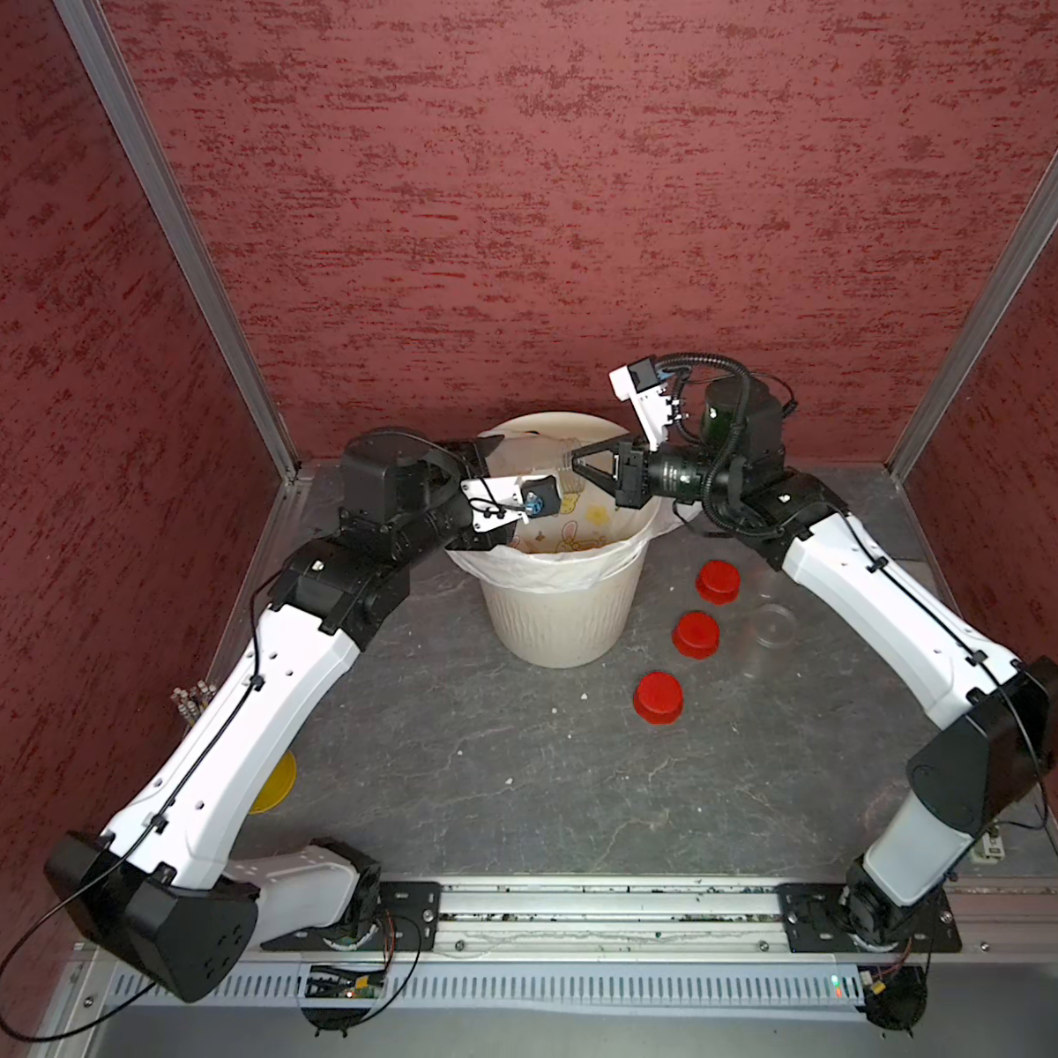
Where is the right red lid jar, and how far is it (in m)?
(748, 635), 1.007 m
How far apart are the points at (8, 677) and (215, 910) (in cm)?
42.4
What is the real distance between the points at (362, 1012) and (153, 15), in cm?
114.4
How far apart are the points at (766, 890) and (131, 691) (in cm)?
84.5
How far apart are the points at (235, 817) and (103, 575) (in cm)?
50.9
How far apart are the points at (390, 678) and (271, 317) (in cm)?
60.8
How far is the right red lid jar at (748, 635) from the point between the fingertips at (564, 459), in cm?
48.5
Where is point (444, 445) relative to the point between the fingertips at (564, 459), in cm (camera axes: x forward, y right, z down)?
-7.7, -11.8, -0.6
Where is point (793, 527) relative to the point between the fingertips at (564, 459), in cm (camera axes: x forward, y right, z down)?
-15.6, 19.8, 7.4
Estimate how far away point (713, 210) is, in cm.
88.3
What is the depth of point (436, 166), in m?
0.840
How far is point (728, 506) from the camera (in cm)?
58.9
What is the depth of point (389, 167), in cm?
84.7
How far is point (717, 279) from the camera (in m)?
0.963
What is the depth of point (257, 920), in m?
0.458
